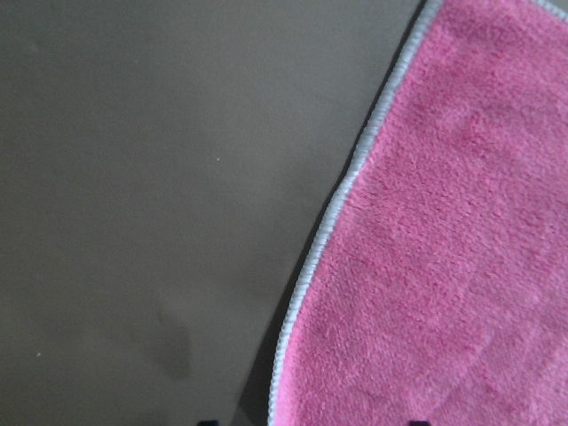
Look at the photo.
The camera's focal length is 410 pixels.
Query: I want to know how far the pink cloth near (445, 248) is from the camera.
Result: 19.0 centimeters
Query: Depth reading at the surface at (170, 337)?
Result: 17.7 centimeters
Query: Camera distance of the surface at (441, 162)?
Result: 18.7 centimeters
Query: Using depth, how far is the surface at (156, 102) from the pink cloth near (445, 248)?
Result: 14.2 centimeters
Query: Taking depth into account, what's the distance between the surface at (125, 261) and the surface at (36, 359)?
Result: 5.5 centimeters
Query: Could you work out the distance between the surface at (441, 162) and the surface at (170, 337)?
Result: 14.3 centimeters
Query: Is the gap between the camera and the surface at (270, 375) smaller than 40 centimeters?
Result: Yes
